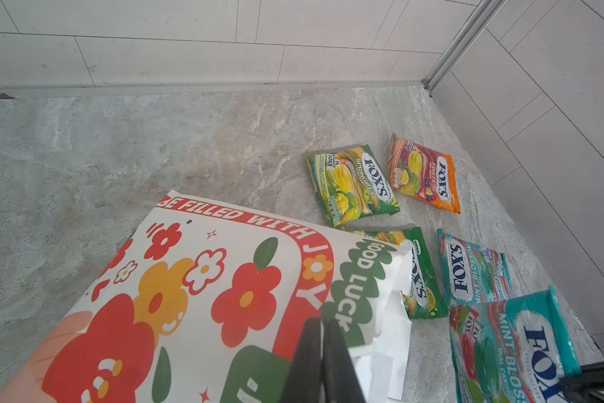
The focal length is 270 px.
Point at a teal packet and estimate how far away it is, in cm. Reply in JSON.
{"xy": [514, 355], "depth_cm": 26.3}
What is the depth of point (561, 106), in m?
0.559
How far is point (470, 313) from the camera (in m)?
0.323
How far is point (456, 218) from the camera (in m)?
0.555
